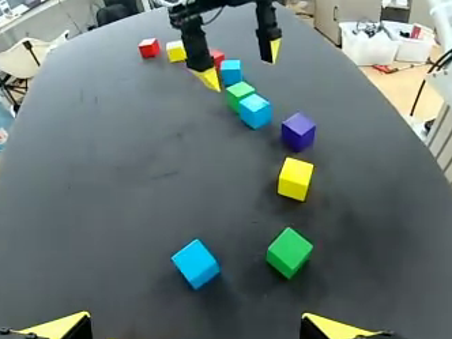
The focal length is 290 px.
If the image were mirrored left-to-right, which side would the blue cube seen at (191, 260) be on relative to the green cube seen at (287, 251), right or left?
right
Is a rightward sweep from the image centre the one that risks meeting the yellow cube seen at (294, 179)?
yes
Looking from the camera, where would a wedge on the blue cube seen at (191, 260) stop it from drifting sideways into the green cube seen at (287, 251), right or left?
right
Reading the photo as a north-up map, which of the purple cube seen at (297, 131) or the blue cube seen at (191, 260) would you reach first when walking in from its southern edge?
the blue cube
